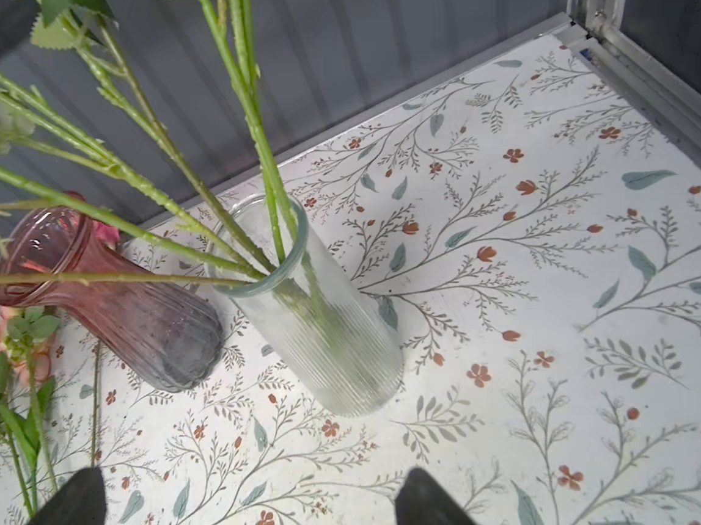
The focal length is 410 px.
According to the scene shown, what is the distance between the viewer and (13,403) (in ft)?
1.596

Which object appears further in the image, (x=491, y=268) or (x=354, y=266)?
(x=354, y=266)

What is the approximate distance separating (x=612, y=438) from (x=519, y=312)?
0.313ft

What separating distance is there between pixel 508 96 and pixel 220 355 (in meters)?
0.409

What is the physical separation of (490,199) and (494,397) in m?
0.176

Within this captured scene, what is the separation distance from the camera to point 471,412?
348 millimetres

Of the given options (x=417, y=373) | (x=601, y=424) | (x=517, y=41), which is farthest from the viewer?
(x=517, y=41)

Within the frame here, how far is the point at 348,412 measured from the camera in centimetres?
35.2

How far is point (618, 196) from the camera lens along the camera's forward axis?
1.322 feet

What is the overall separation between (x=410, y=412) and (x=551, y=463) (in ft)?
0.310

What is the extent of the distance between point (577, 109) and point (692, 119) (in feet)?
0.273

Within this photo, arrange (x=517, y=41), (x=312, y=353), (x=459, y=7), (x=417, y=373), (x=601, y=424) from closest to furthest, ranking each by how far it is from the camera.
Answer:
(x=312, y=353) → (x=601, y=424) → (x=417, y=373) → (x=459, y=7) → (x=517, y=41)

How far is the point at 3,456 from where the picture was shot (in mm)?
448

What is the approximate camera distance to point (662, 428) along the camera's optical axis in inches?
12.51

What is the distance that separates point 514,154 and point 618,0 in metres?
0.221

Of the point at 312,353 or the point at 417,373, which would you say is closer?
the point at 312,353

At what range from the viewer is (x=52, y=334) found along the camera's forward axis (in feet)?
1.715

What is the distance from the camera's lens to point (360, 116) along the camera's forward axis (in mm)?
562

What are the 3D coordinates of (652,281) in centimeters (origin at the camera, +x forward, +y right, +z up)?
(36.4, 21.2, -1.2)

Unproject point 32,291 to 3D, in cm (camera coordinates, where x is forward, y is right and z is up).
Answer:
(26.0, -23.6, -2.1)

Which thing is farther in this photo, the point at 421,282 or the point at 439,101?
the point at 439,101

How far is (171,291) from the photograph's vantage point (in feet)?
1.216

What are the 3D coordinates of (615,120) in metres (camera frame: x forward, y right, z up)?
(0.440, 0.230, 0.121)
